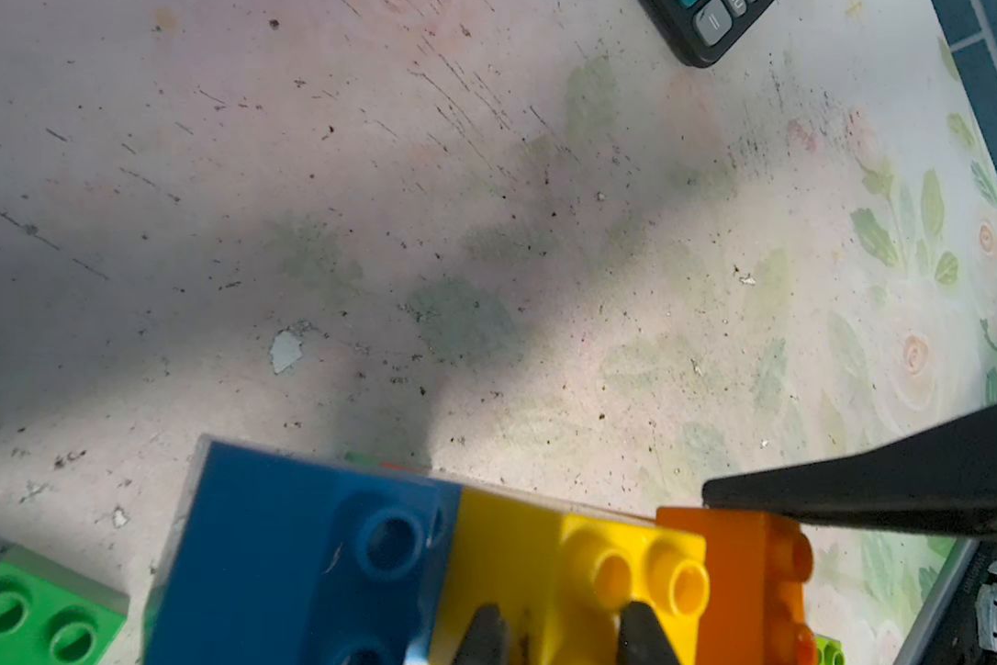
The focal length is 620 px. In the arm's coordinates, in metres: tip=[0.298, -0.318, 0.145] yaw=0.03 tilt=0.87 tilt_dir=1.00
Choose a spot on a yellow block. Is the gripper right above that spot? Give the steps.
Yellow block: at (561, 564)
Where the gripper would land: (562, 612)
Gap right in the image ≈ -0.005 m
Gap up in the image ≈ 0.008 m
Image right, in the arm's axes = (cos(yaw), sin(yaw)) = (cos(0.03), sin(0.03)) = (1.000, 0.030)
Image up, in the arm's axes = (-sin(yaw), cos(yaw)) = (-0.030, 1.000)
Move = gap right × image right + gap up × image up = -0.005 × (1.000, 0.030) + 0.008 × (-0.030, 1.000) = (-0.005, 0.008) m
Target = tip + move = (0.298, -0.318) + (-0.005, 0.008) = (0.293, -0.310) m
Length of the move = √((-0.005)² + 0.008²) = 0.009 m
Lined up (within 0.02 m)? 0.009 < 0.02, so yes
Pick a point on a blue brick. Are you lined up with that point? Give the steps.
Blue brick: at (304, 583)
Where the gripper would land: (562, 612)
Gap right in the image ≈ -0.036 m
Gap up in the image ≈ 0.006 m
Image right, in the arm's axes = (cos(yaw), sin(yaw)) = (cos(0.03), sin(0.03)) = (1.000, 0.030)
Image up, in the arm's axes = (-sin(yaw), cos(yaw)) = (-0.030, 1.000)
Move = gap right × image right + gap up × image up = -0.036 × (1.000, 0.030) + 0.006 × (-0.030, 1.000) = (-0.036, 0.005) m
Target = tip + move = (0.298, -0.318) + (-0.036, 0.005) = (0.262, -0.313) m
Length of the move = √((-0.036)² + 0.005²) = 0.036 m
Lined up (within 0.02 m)? 0.036 ≥ 0.02, so no
